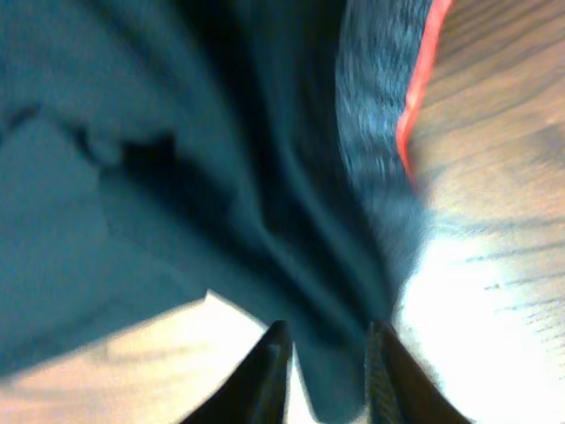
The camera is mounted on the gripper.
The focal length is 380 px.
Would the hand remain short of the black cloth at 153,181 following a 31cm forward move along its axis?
no
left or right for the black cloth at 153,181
left
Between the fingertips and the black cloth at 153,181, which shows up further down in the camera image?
the fingertips
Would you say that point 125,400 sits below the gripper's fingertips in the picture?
yes
